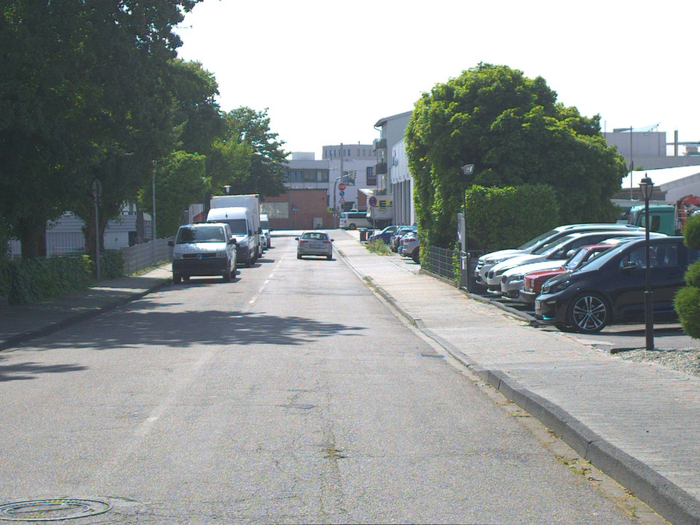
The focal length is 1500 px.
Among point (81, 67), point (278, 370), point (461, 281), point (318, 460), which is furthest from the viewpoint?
point (461, 281)

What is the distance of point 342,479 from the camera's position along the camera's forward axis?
31.5 ft

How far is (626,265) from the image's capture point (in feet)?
81.9

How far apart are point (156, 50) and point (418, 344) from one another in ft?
45.9

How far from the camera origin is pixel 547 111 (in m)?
41.9

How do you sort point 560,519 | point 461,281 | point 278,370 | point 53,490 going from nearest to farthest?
point 560,519 < point 53,490 < point 278,370 < point 461,281

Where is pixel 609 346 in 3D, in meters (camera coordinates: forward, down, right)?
(21.75, 1.22, 3.77)

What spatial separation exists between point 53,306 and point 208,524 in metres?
26.4

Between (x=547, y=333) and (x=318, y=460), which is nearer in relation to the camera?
(x=318, y=460)

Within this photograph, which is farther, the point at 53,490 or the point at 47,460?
the point at 47,460

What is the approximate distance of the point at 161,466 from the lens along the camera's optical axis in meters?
10.1

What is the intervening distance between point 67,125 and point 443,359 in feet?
45.4

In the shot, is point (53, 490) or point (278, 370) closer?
point (53, 490)

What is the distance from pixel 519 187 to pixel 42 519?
33.2 metres

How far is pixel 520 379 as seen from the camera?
1592 centimetres

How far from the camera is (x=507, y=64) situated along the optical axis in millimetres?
44941

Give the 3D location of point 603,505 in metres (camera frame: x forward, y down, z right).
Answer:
(8.89, 1.43, 1.51)

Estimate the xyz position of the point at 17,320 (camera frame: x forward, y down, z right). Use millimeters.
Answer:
(28039, 1084, -6197)

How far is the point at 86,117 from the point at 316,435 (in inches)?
955

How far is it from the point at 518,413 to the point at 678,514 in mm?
5565

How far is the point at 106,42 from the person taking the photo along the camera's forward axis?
1240 inches

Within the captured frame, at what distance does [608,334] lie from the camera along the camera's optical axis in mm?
25019

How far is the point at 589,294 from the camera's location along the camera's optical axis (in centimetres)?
2504
